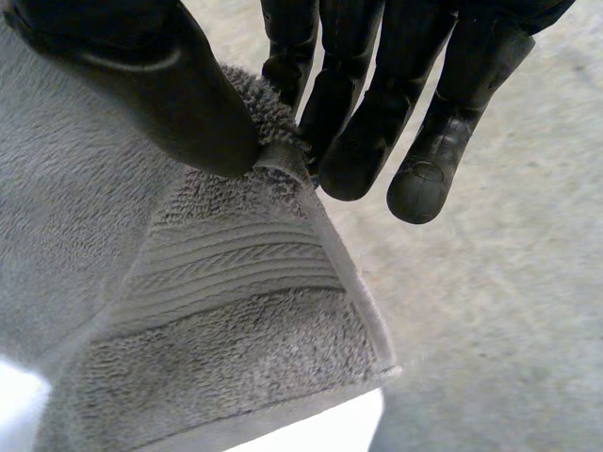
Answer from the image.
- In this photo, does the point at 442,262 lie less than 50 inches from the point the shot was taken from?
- yes
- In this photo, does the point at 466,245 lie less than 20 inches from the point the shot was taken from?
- no
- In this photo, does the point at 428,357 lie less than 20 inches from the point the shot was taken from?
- no
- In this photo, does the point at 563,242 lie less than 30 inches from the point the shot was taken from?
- yes
